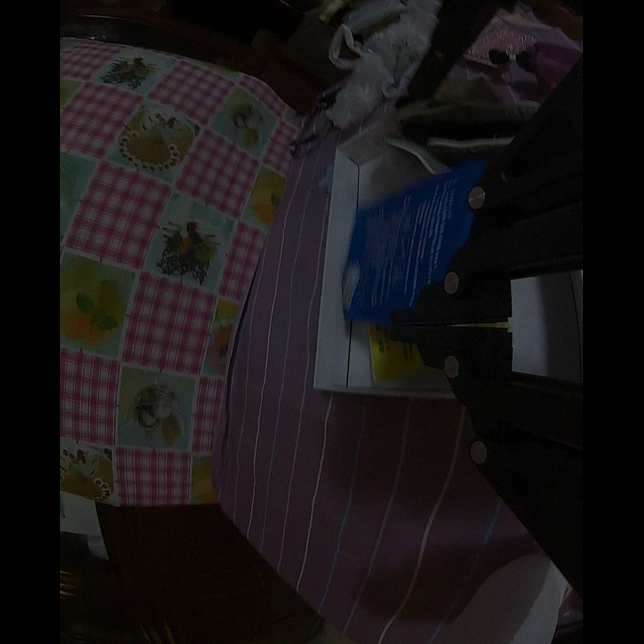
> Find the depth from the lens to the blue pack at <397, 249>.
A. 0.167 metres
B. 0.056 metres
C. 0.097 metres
A
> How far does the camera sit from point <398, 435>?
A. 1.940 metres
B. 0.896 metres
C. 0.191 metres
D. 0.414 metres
C
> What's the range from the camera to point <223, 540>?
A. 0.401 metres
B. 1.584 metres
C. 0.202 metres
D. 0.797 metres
A
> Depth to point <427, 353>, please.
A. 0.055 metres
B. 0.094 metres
B
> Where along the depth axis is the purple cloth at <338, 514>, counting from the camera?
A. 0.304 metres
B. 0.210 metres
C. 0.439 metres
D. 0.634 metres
B
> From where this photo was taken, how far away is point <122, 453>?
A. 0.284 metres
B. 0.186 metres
A
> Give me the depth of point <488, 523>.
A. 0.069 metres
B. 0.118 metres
B
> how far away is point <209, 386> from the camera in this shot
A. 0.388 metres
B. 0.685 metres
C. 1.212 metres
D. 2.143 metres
A
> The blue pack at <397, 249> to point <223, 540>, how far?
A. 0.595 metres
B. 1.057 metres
A
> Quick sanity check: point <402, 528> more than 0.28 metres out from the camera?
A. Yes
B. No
B
